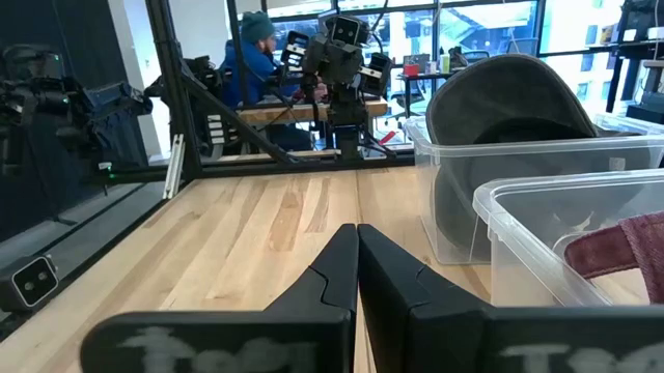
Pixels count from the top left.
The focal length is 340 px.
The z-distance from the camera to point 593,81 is 3567 mm.
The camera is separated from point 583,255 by 135 mm.
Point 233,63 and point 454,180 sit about 1724 mm from each other.
